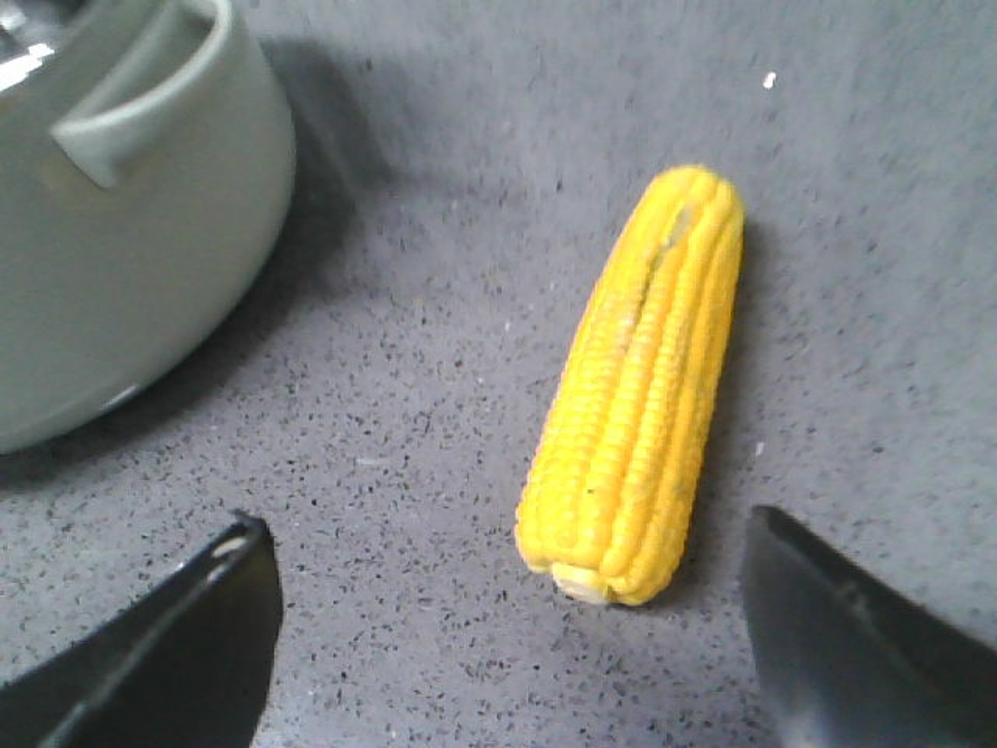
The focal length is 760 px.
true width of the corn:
0.047 m
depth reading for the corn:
0.206 m
